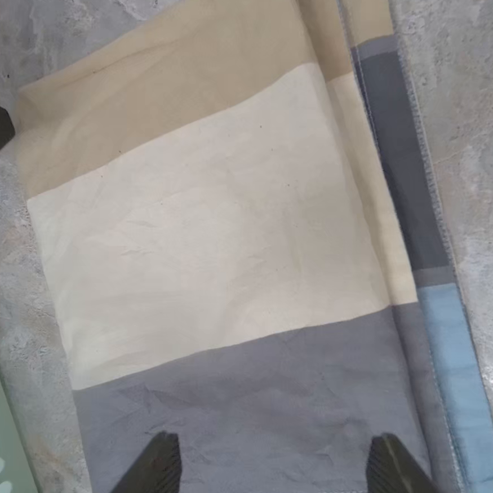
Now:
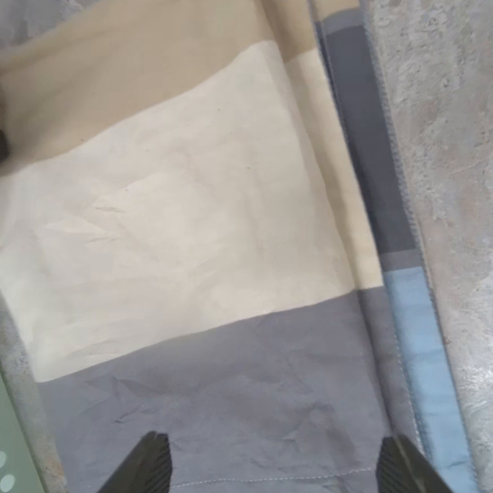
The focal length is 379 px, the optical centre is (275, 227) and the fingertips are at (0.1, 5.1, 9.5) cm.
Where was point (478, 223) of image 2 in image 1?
[453, 212]
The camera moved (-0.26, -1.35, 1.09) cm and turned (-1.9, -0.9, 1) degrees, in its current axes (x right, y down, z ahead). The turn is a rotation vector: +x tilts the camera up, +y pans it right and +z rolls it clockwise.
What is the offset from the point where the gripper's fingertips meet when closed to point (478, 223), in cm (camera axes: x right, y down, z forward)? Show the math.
In image 1: (453, 212)
Lens distortion: small
Without the rotation = (453, 212) rotated by (1.9, 0.9, -1) degrees = (460, 196)
Shift in y = 196 - 223 = -27 px
Pixels from centre = 196 - 227 = -31 px
Depth = (focal length × move down - pixels from centre × move ahead) / shift = (379 × (-1.35) - (-31) × 1.09) / (-27) = (-511.65 - (-33.79)) / (-27) = -477.86 / (-27) = 17.7 cm
Right of the camera = (x - centre x) × depth / focal length = (478 - 275) × 17.7 / 379 = 9.5 cm
Down from the camera = (y - centre y) × depth / focal length = (223 - 227) × 17.7 / 379 = -0.2 cm
From the fingertips = (right, down, depth) - fingertips = (9.5, -0.2, 17.7) - (0.1, 5.1, 9.5) = (9.4, -5.3, 8.2) cm
Between the fingers? no
